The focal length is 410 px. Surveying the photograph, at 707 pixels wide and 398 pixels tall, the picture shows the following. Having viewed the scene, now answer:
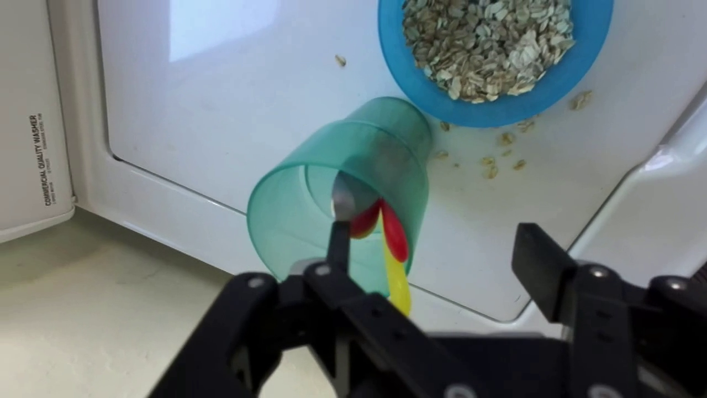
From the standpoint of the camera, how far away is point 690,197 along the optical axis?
27.5 centimetres

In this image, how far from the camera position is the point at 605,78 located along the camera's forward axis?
0.257 metres

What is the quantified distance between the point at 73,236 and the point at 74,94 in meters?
0.216

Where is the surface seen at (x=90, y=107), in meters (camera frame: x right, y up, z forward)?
(-0.259, 0.091, 0.395)

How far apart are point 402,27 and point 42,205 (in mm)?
400

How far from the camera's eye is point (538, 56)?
0.242 meters

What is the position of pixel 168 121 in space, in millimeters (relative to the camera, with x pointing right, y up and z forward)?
(-175, 73, 376)

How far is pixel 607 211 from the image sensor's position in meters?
0.297

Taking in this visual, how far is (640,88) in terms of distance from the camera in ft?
0.837

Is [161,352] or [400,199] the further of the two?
[161,352]

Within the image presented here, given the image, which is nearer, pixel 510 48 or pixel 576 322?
pixel 576 322

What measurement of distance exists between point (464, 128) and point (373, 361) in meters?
0.238

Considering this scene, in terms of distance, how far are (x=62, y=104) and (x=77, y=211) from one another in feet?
0.716

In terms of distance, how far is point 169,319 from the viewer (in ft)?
1.499

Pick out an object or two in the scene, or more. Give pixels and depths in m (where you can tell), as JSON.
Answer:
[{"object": "tall translucent green cup", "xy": [408, 161]}, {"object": "red handle", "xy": [392, 235], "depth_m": 0.176}]

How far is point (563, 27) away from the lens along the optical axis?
23.0 cm

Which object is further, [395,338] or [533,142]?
[533,142]

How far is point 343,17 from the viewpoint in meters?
0.284
